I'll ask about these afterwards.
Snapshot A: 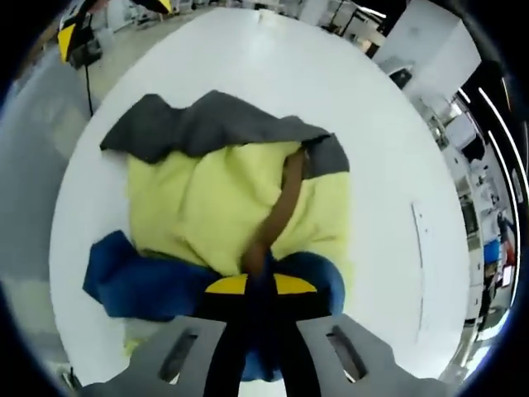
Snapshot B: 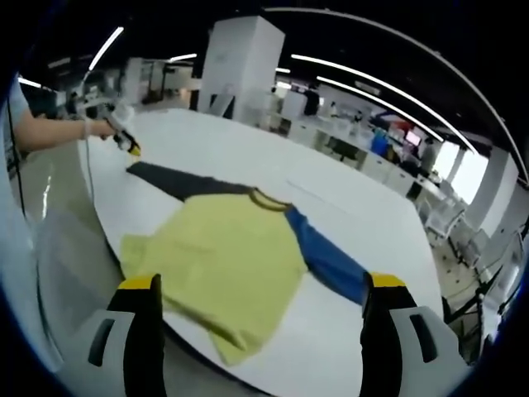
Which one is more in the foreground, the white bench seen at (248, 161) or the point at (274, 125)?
The white bench seen at (248, 161).
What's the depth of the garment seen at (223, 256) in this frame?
32.6 centimeters.
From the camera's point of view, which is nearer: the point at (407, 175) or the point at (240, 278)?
The point at (240, 278).
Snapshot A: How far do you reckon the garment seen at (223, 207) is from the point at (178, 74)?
26.2 centimeters.
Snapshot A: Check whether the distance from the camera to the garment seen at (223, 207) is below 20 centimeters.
Yes.
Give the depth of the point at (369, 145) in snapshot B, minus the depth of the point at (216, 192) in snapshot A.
188.2 centimeters.
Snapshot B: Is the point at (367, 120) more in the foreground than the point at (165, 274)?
No.
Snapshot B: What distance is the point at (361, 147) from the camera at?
206.1 centimeters.
